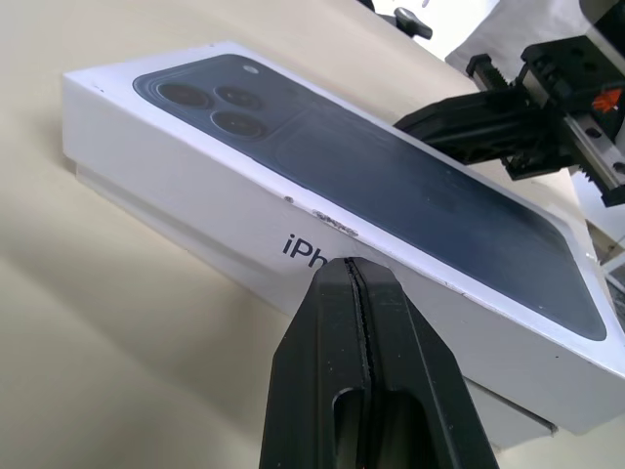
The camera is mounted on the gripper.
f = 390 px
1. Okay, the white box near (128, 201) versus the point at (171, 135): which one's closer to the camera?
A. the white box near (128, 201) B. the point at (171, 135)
B. the point at (171, 135)
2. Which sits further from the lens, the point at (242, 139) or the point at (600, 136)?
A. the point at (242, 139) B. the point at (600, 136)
B. the point at (600, 136)
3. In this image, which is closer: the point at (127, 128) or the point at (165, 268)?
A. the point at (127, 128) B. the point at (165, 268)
A. the point at (127, 128)
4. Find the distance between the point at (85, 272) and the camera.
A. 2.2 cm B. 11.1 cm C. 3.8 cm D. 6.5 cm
B. 11.1 cm
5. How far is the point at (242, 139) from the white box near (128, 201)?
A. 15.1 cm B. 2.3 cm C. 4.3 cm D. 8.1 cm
C. 4.3 cm
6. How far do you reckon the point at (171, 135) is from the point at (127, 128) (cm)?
1.4 cm.
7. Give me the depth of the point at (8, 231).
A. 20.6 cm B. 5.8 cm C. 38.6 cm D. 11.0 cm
D. 11.0 cm
